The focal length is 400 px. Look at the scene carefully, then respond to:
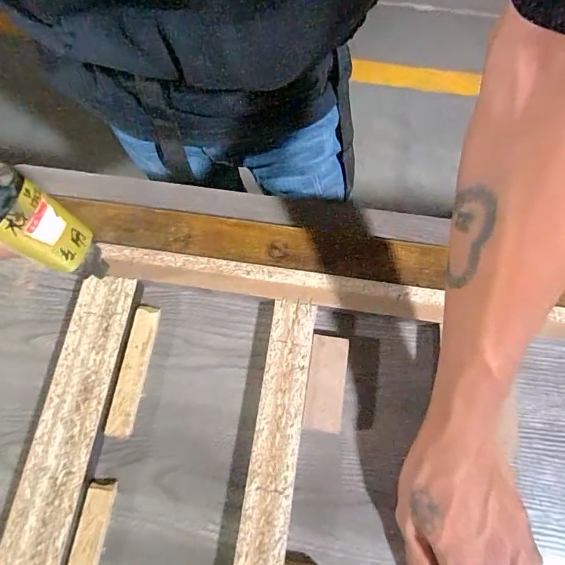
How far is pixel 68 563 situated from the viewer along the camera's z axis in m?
0.307

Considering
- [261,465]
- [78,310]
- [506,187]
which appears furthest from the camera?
[78,310]

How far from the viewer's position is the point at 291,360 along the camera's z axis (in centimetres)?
34.7

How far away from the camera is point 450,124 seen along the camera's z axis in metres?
1.291

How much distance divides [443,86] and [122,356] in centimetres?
134.1

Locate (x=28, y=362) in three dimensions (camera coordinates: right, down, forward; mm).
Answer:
(-229, 72, 362)

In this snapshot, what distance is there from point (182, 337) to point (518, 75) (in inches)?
12.18

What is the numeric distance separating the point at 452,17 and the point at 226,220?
1.311m

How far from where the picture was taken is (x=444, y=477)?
0.914 feet

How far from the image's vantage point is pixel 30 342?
1.208ft

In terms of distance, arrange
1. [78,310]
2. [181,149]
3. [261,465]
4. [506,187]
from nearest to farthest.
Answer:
[506,187], [261,465], [78,310], [181,149]

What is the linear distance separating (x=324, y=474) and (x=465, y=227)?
0.748 feet

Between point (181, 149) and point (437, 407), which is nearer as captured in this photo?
point (437, 407)

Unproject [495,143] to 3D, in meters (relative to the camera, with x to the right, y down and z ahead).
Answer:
(0.112, -0.073, 0.211)

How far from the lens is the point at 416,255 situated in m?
0.382

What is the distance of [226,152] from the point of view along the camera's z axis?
521mm

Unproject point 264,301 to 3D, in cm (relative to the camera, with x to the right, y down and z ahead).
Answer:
(-1.7, 1.8, 37.9)

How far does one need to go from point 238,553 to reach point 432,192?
126.1cm

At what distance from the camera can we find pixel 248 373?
0.361 meters

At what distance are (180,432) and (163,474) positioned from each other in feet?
0.112

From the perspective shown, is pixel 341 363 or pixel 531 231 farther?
pixel 341 363

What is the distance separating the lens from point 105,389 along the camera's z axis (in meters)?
0.341

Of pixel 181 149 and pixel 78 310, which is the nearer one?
pixel 78 310
